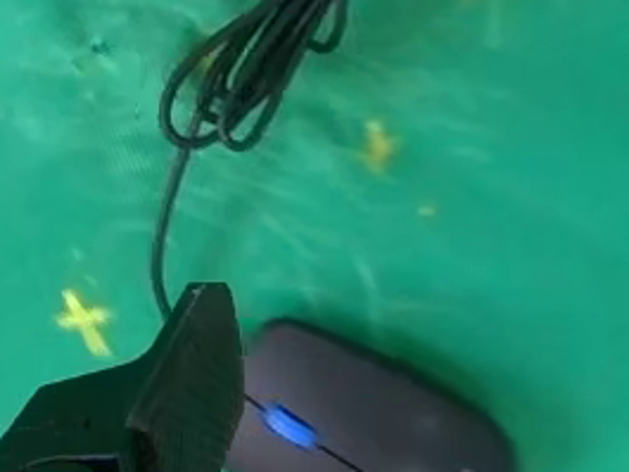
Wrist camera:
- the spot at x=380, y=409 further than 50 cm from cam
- No.
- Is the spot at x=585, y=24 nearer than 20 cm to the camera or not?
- No.
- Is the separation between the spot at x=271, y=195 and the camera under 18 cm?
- No.
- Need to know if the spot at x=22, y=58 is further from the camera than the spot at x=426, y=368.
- No.
